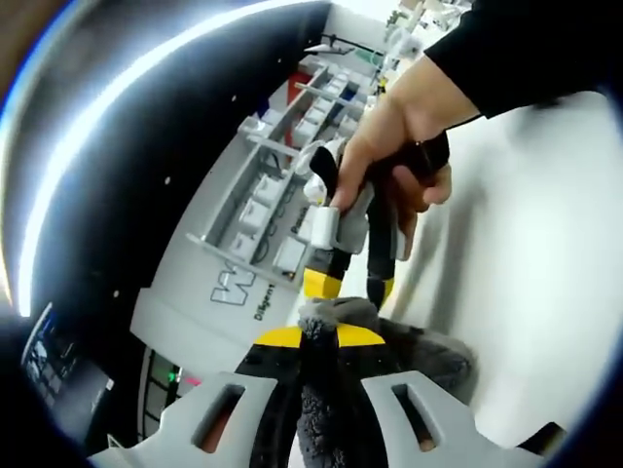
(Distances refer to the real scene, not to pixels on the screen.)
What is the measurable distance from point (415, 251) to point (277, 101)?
4.50 metres

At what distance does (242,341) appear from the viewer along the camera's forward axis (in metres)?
2.33

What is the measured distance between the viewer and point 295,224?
9.732 ft

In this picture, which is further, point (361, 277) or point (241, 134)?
point (241, 134)

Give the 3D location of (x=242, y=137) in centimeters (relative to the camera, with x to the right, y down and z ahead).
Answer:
(-106.2, -140.0, 268.3)

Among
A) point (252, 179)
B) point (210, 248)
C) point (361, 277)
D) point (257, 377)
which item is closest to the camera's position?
point (257, 377)

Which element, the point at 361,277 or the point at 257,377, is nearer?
the point at 257,377

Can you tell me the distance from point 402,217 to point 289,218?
2815mm

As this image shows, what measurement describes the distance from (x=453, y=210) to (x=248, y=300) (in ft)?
8.94

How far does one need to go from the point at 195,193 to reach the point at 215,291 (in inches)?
61.00

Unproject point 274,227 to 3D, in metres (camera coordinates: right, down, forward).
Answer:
(-0.581, -0.080, 2.890)

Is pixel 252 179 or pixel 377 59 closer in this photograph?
pixel 377 59

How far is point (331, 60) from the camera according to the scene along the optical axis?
3966 millimetres

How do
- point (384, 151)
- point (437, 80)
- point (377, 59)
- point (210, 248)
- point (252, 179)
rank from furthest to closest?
point (252, 179), point (210, 248), point (377, 59), point (384, 151), point (437, 80)

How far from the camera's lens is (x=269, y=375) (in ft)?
0.21

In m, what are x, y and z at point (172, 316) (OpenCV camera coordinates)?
(-1.884, 1.098, 2.099)

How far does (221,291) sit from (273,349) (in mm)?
2802

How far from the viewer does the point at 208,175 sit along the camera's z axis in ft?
9.64

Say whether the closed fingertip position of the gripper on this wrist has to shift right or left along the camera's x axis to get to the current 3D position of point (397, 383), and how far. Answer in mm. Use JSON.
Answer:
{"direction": "right", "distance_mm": 33}

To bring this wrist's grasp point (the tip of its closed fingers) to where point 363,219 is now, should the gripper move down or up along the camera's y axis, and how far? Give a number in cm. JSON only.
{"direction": "up", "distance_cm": 6.2}

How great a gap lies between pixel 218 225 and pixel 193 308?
1.20 meters

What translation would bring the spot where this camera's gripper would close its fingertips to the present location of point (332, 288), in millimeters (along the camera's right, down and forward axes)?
(17, -4, 48)

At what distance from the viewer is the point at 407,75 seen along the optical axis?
0.419 feet

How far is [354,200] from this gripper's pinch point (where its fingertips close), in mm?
101

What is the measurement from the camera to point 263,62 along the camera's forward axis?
271.1cm

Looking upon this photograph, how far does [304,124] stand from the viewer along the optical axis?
2.79 meters

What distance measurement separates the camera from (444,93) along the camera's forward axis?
11.3cm
